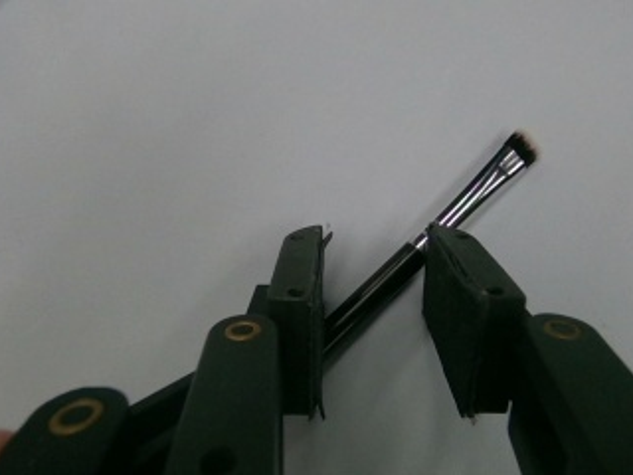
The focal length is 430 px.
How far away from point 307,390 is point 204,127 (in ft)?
0.283

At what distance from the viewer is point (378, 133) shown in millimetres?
125

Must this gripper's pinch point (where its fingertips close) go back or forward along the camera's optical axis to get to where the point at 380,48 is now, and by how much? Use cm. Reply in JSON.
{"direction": "forward", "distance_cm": 2.1}

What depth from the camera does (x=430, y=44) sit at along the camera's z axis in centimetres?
13.3

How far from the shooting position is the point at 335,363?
0.106 meters

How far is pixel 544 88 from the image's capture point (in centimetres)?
12.6

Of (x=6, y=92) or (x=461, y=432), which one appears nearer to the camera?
(x=461, y=432)

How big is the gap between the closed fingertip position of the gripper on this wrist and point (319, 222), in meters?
0.018

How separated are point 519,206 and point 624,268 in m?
0.031

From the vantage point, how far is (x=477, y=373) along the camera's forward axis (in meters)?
0.071

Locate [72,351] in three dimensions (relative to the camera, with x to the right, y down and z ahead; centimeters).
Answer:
(-6.2, 2.9, 11.1)

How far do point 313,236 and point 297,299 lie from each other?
2.2 centimetres

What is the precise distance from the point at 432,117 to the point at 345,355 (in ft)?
0.238

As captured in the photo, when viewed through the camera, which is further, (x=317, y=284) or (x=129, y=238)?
(x=129, y=238)

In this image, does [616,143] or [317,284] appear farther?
[616,143]

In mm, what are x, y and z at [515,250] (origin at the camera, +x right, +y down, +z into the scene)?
(53, 3, 112)

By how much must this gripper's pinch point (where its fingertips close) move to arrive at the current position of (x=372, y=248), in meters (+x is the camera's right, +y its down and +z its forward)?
(0.002, -0.004, 0.001)

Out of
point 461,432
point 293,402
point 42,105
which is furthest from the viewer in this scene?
point 42,105

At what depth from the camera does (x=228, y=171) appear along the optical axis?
124 millimetres

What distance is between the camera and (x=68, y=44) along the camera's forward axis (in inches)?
5.55

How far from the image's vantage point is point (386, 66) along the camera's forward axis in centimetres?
13.2

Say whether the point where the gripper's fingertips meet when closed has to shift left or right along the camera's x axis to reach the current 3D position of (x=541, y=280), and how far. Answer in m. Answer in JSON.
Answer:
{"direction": "right", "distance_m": 0.045}

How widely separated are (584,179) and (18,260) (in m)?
0.158

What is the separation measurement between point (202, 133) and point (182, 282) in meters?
0.045

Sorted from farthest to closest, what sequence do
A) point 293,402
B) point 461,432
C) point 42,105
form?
point 42,105, point 461,432, point 293,402

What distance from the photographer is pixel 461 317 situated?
0.075 metres

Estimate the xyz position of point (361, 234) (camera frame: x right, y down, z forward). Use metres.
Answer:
(0.012, -0.001, 0.116)
